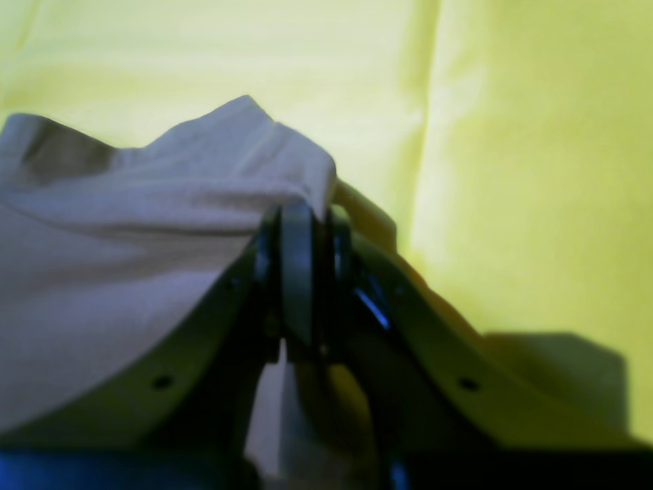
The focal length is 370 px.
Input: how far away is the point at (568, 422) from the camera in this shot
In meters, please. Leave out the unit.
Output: 0.05
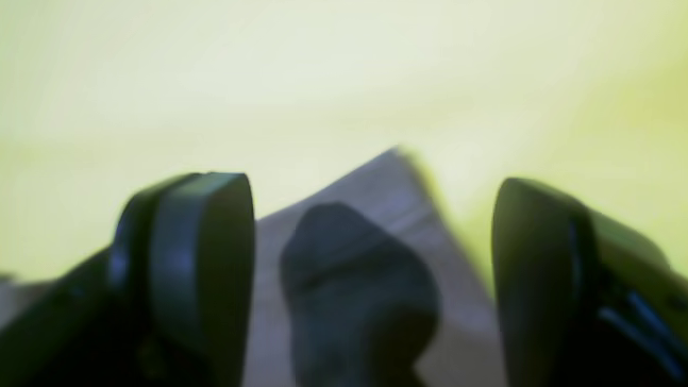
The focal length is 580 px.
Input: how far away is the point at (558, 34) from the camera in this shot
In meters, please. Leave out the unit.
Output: 0.13
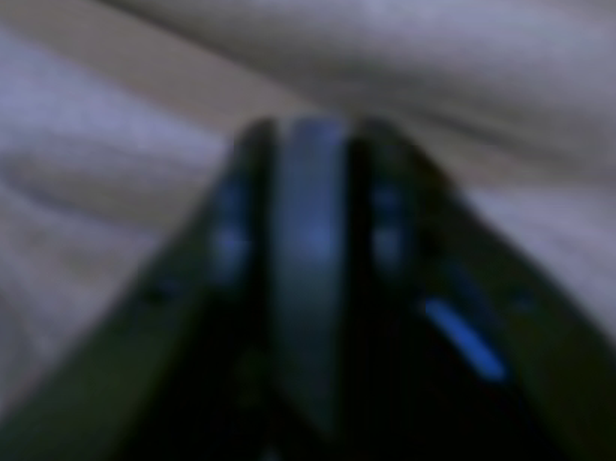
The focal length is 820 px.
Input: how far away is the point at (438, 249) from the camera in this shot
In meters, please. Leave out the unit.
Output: 0.09
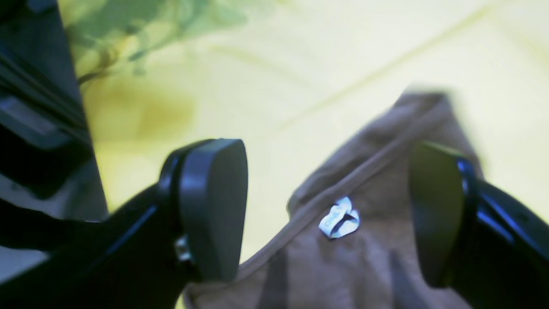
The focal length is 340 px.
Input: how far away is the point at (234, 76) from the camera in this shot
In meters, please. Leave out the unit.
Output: 0.34
